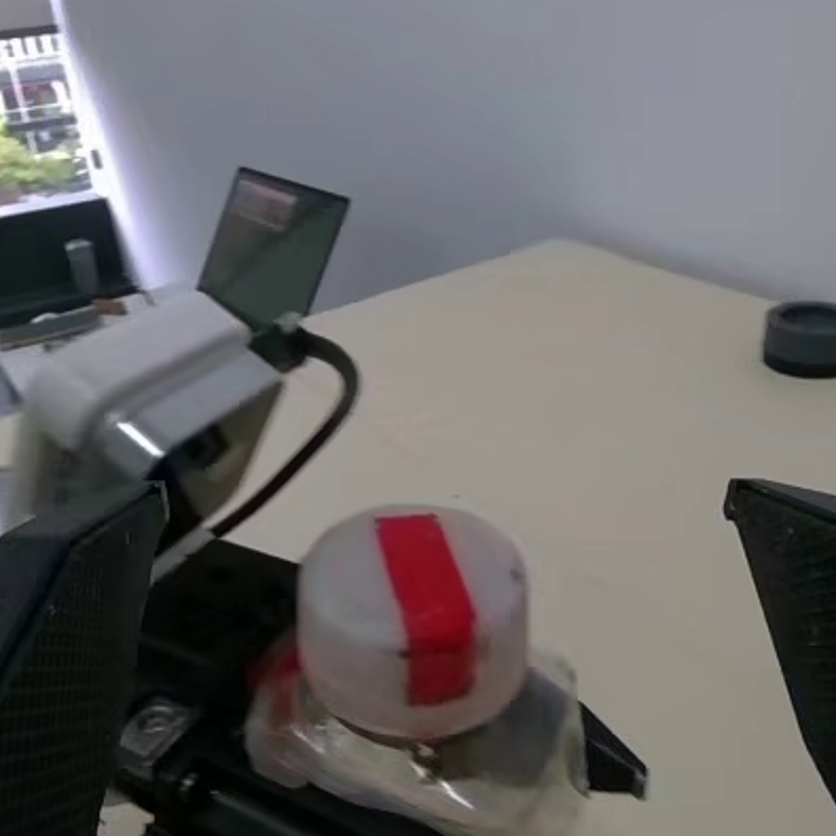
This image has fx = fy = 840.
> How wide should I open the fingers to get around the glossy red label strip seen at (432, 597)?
About 0.011 m, judging by the image.
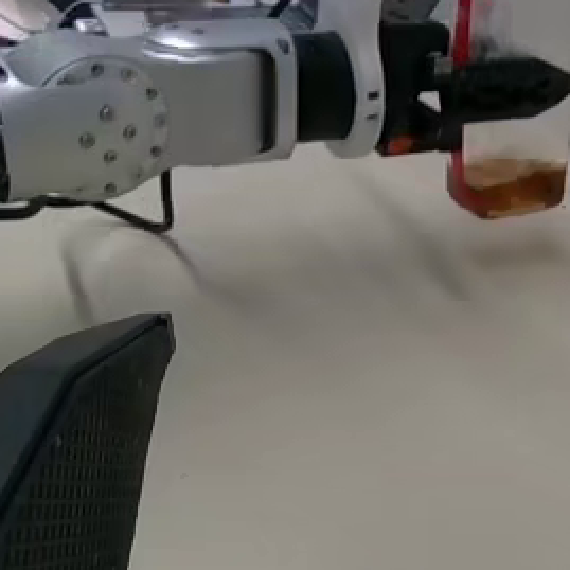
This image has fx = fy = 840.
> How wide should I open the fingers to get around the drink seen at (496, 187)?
About 0.030 m, judging by the image.
